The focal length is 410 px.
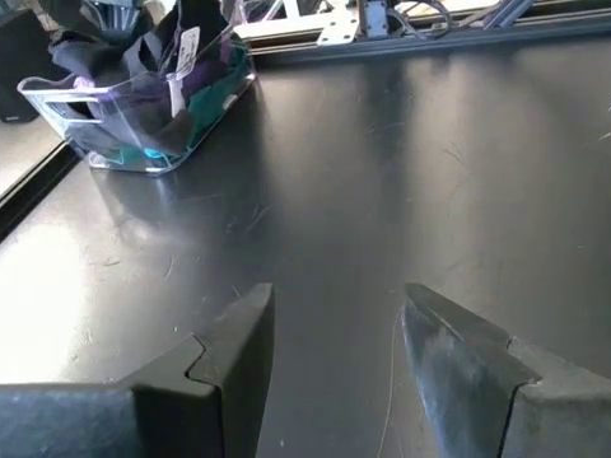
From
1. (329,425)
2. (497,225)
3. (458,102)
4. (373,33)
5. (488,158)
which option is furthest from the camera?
(373,33)

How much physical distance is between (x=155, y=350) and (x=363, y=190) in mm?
206

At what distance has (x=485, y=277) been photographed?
0.882ft

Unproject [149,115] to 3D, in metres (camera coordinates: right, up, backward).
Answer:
(-0.153, 0.112, -0.405)

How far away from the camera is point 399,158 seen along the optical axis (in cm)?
37.7

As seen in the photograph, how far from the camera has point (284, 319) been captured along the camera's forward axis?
280 mm

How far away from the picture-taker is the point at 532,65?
0.442 meters

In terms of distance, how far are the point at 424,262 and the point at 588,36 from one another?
0.378m

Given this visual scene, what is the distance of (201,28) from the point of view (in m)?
0.423

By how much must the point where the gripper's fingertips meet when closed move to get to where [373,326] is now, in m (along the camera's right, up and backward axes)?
(0.033, -0.042, -0.152)

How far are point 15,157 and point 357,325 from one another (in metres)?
3.153

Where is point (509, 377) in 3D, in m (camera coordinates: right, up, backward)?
(0.031, -0.022, -0.062)

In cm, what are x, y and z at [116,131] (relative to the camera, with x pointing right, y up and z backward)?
(-19.2, 9.9, -41.8)

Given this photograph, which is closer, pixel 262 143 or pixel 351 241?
pixel 351 241

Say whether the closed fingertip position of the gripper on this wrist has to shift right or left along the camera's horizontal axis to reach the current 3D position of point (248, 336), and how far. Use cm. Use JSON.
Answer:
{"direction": "left", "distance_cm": 2.1}

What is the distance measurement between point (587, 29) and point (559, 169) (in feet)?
0.856

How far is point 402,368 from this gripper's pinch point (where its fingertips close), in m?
0.149

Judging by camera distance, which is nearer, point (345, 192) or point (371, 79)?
point (345, 192)

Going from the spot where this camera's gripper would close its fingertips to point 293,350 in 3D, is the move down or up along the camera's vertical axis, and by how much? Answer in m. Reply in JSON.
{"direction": "down", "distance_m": 0.057}

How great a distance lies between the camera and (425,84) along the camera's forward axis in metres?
0.459

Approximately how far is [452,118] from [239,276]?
25.7 centimetres

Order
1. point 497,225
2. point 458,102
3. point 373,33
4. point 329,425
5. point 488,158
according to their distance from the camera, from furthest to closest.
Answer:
point 373,33 > point 458,102 > point 488,158 > point 497,225 > point 329,425

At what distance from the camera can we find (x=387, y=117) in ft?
1.403

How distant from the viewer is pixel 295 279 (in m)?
0.302

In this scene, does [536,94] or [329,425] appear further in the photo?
[536,94]

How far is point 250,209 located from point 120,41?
0.208 metres

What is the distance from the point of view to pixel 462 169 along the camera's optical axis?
347 mm
